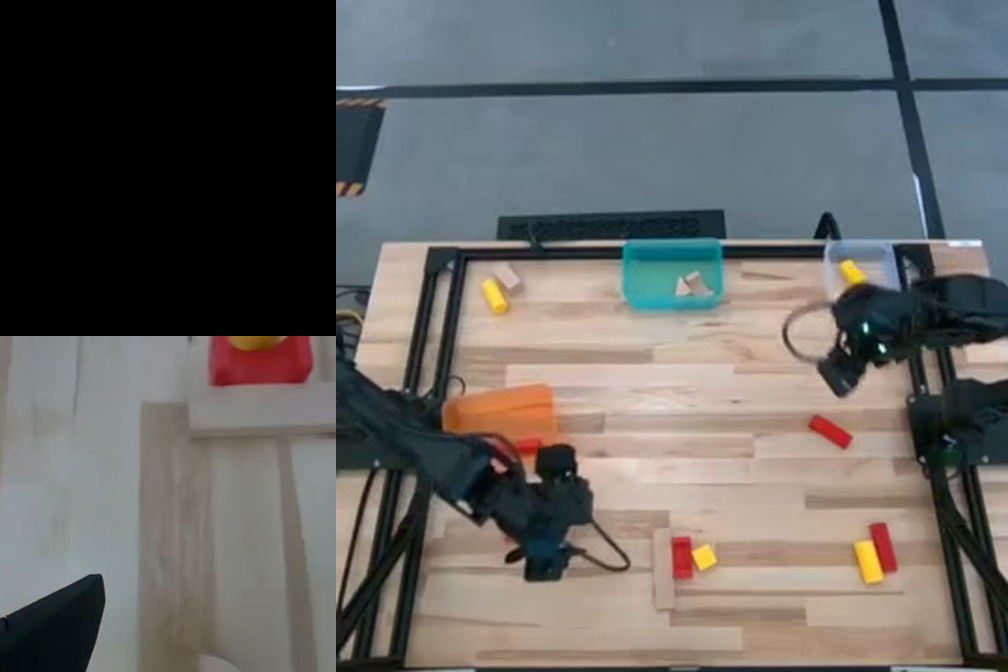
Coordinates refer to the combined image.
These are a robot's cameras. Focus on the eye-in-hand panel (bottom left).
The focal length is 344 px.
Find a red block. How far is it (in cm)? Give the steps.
Location: (259, 360)
Edge pixels: (209, 360), (312, 360)
Size in pixels = 312 − 209 = 103 px
True size ≈ 6.3 cm
Distance from the camera = focal length × true size / size in pixels = 344 × 6.3 / 103 = 21.0 cm
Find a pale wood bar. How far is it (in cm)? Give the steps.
Location: (280, 412)
Edge pixels: (280, 386), (283, 435)
Size in pixels = √((283 − 280)² + (435 − 386)²) = 49 px
True size ≈ 3.1 cm
Distance from the camera = focal length × true size / size in pixels = 344 × 3.1 / 49 = 21.8 cm
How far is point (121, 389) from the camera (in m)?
0.229
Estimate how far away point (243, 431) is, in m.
0.218
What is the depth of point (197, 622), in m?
0.204
